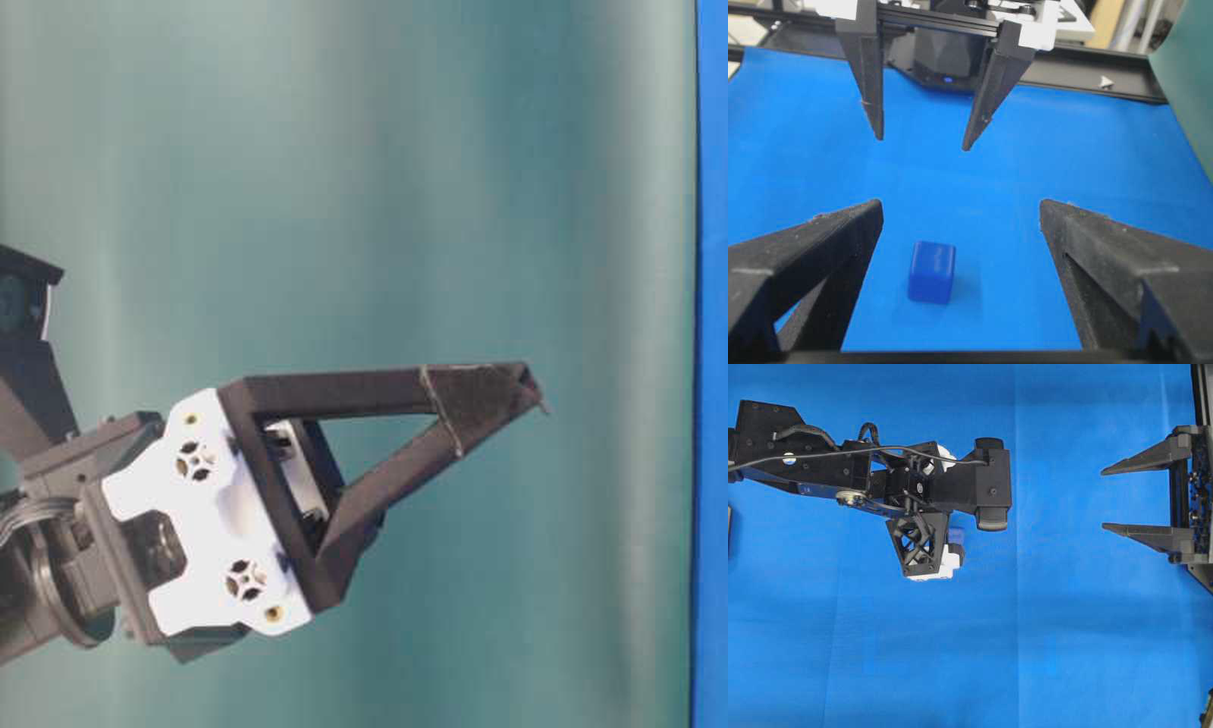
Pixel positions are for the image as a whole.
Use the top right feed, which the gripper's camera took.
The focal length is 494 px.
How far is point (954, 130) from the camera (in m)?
0.66
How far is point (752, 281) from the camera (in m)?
0.09
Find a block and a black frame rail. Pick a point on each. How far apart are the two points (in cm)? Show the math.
Block: pixel (931, 272), depth: about 42.2 cm
Black frame rail: pixel (1077, 74), depth: about 82.4 cm
Difference across the image: about 33.8 cm
Depth difference = 82.4 - 42.2 = 40.2 cm
Distance = sqrt(difference across the image^2 + depth difference^2) = sqrt(33.8^2 + 40.2^2) = 52.5 cm
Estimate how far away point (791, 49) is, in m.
0.78
